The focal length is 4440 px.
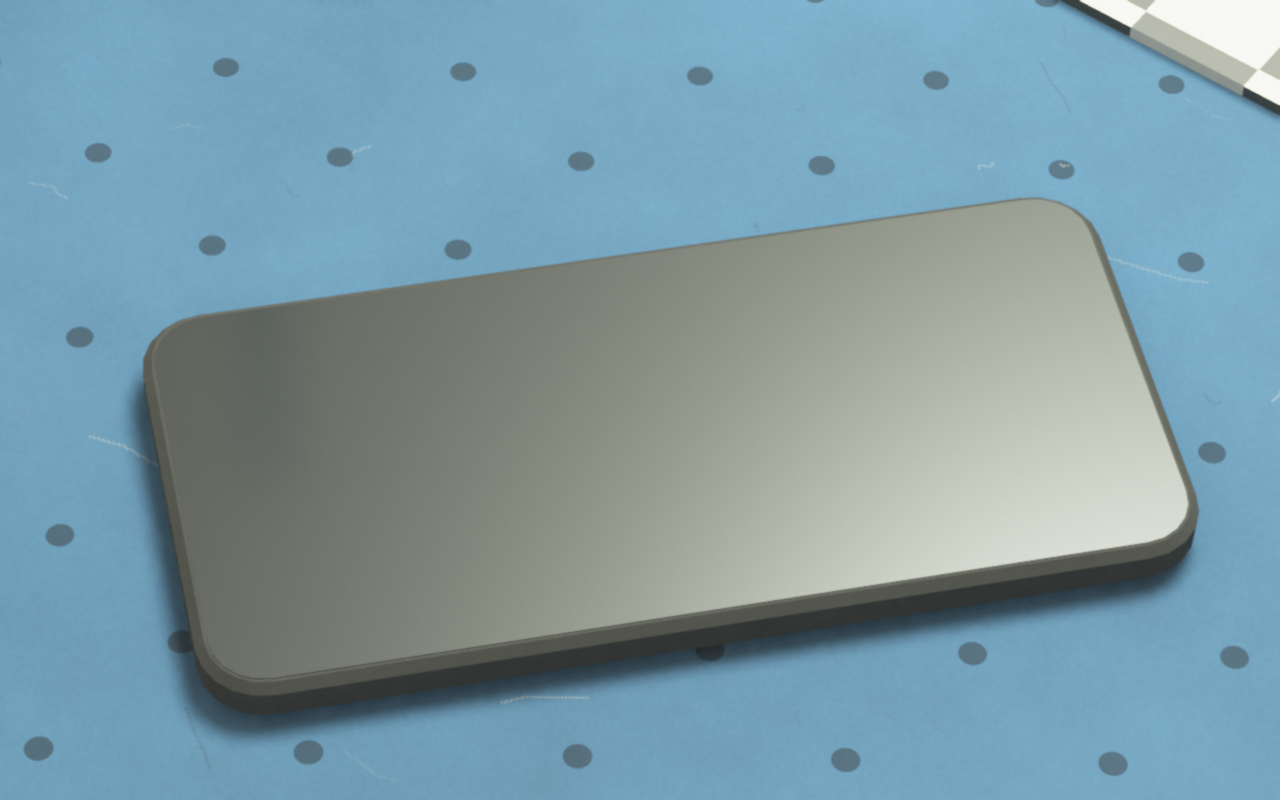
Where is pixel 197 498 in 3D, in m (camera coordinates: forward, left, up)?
(0.701, 0.070, -0.016)

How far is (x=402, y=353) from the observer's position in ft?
2.37

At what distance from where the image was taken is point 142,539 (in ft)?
2.31

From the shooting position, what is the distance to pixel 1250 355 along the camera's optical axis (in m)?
0.74

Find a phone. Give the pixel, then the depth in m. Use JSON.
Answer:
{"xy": [658, 453], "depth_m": 0.709}

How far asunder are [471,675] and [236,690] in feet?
0.12

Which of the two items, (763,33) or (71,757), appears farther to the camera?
(763,33)

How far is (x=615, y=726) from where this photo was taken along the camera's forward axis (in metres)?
0.69

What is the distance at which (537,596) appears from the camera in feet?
2.27

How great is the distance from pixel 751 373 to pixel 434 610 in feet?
0.23

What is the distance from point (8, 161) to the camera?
0.76 m

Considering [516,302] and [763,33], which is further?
[763,33]

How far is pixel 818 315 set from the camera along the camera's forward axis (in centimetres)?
72.9

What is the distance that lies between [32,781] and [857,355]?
15.2cm

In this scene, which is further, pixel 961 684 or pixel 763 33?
pixel 763 33

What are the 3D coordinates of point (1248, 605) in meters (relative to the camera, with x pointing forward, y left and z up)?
(0.704, -0.097, -0.033)

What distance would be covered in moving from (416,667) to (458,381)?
0.06 metres

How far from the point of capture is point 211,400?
0.71 metres
